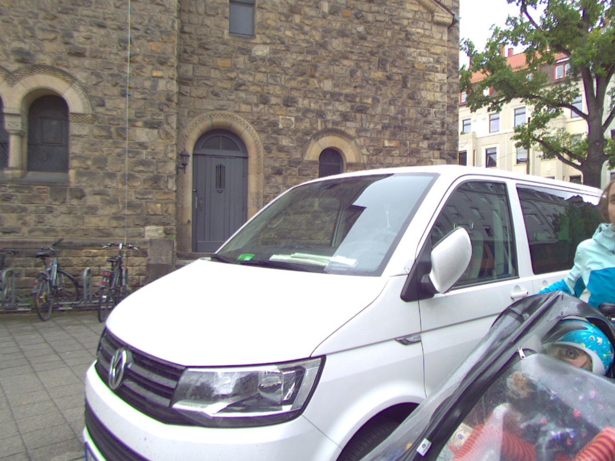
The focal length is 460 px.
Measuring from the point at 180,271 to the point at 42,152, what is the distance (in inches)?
299

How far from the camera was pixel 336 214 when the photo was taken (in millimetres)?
4121

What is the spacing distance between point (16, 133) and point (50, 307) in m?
3.21

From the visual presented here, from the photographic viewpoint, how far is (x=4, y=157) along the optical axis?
876cm

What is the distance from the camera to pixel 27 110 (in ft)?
28.9

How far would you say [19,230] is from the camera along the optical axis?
331 inches

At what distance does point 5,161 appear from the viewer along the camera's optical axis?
341 inches

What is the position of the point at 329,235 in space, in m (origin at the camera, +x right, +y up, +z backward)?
(0.20, -0.05, -4.09)

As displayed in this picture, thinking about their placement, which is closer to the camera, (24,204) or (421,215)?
(421,215)

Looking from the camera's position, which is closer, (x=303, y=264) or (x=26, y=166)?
(x=303, y=264)

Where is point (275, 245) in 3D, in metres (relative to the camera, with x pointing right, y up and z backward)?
(-0.23, -0.11, -3.40)

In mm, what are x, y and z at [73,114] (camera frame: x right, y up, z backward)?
(-4240, 2027, -8585)

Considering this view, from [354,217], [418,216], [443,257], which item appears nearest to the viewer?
[418,216]

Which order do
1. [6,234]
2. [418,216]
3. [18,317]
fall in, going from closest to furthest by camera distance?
[418,216] < [18,317] < [6,234]

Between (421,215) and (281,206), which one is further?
(281,206)

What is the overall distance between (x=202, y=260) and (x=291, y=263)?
3.83 feet

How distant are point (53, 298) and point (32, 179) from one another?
7.37 ft

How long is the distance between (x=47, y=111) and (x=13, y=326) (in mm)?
4257

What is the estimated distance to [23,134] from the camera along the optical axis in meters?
8.69

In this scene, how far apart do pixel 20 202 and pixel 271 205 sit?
6.92 metres

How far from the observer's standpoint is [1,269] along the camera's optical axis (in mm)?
6879

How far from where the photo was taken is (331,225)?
162 inches

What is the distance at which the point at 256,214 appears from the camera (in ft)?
11.7
